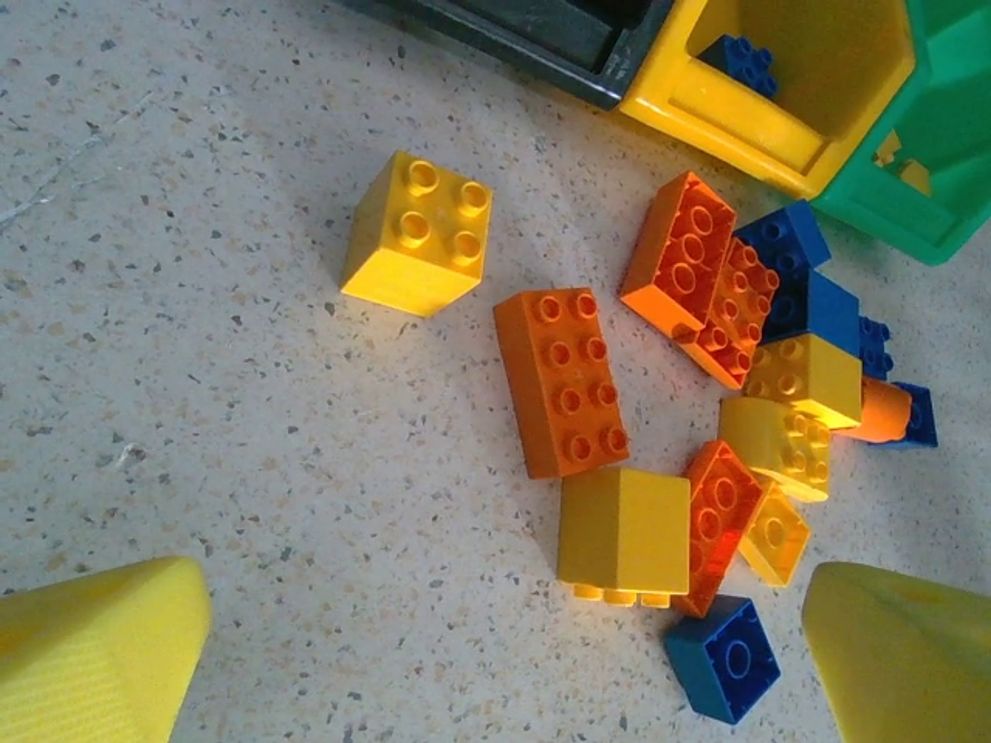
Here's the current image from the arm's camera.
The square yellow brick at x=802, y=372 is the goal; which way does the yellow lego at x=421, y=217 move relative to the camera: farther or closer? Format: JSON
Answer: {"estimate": "farther"}
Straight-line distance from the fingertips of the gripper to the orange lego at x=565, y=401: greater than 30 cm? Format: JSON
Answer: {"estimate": false}
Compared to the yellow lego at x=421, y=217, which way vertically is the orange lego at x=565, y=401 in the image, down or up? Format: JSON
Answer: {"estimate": "down"}
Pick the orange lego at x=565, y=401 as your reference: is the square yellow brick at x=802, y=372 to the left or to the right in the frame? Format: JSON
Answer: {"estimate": "right"}
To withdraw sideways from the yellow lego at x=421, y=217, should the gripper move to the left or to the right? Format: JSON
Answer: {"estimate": "right"}
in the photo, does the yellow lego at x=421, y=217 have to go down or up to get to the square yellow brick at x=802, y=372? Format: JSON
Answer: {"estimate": "down"}
